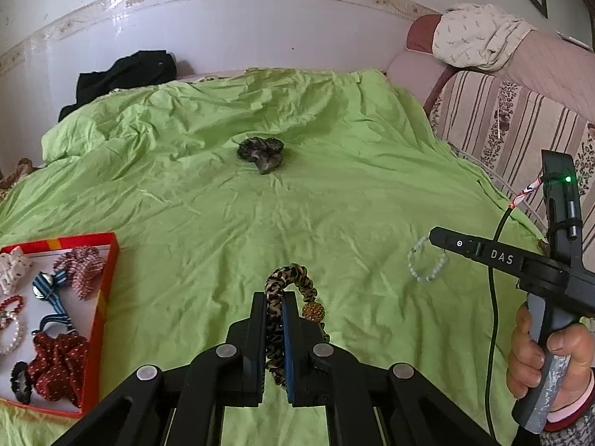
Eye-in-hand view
[request] Width across the dark grey-green crumpled scrunchie seen at (261, 153), please. Report lengths in millimetres.
[reply] The physical width of the dark grey-green crumpled scrunchie seen at (261, 153) comes out to 89 mm.
[request] How far do you reckon the black garment seen at (122, 75) is from the red box seen at (103, 309) in millimetres?
[reply] The actual distance between the black garment seen at (122, 75) and the red box seen at (103, 309) is close to 699 mm.
[request] Which of the two, the dark grey-green crumpled scrunchie seen at (261, 153) or the red box seen at (103, 309), is further from the camera?
[reply] Depth comparison of the dark grey-green crumpled scrunchie seen at (261, 153) and the red box seen at (103, 309): the farther is the dark grey-green crumpled scrunchie.
[request] Checking: how far is the black garment seen at (122, 75) from my camera right now in millimetres?
[reply] The black garment seen at (122, 75) sits 566 mm from the camera.
